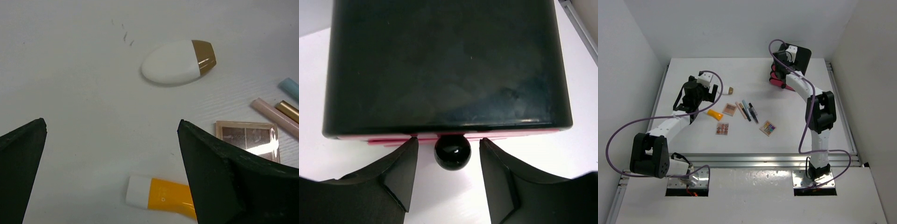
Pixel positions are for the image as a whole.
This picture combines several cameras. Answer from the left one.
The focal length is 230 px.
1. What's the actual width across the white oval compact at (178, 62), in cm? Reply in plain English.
The width across the white oval compact at (178, 62) works out to 6.0 centimeters.
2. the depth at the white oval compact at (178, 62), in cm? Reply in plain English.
Along the camera's viewing axis, the white oval compact at (178, 62) is 31.3 centimeters out.
